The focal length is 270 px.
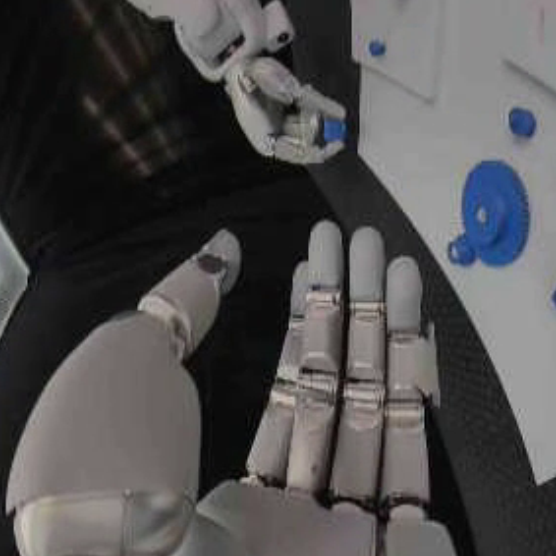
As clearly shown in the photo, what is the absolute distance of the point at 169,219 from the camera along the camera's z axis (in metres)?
1.349

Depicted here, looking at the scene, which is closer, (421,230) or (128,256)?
(421,230)

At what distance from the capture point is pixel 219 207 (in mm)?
1311

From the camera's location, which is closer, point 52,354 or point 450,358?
point 450,358

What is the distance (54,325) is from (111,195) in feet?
2.128

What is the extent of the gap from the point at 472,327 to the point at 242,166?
48.78 inches

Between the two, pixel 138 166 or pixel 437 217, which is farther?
pixel 138 166

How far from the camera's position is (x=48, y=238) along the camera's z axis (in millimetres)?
1339

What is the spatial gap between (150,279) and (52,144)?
0.873 metres

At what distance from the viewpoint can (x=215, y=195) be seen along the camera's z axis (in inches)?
54.23

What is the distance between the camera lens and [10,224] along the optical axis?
3.988 ft

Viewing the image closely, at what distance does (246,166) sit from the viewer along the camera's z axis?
1304 millimetres

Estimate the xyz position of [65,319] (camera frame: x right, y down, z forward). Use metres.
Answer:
(-0.995, 0.125, 0.998)

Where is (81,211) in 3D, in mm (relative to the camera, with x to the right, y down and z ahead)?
(-1136, -362, 1301)

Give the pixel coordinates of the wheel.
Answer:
[496,213]

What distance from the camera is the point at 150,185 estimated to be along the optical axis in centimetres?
129.8

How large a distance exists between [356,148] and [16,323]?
5.946 feet

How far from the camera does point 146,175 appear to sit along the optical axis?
1.267 metres
